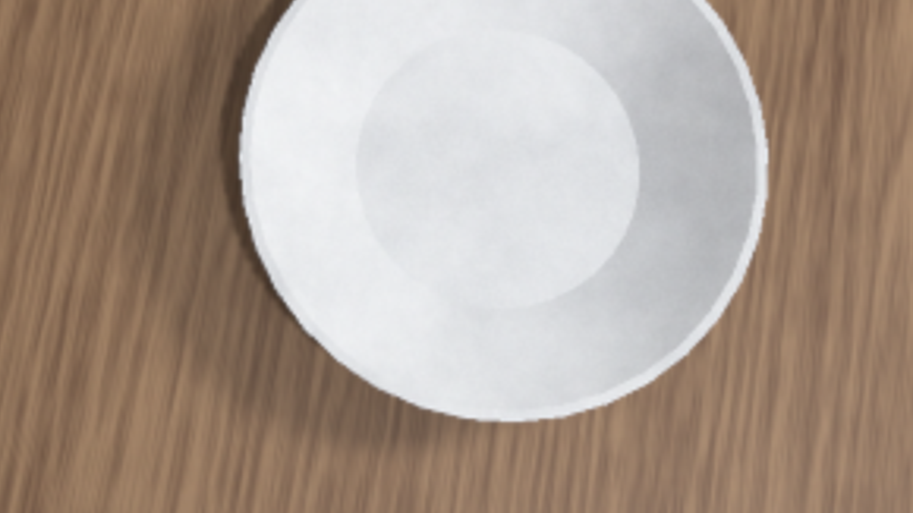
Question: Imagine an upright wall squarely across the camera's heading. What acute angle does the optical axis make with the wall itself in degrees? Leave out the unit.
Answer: 9

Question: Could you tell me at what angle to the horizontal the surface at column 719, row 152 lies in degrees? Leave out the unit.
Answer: 35

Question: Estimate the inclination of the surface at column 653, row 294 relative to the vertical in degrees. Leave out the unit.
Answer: 55

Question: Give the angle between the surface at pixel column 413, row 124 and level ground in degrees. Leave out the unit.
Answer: 0

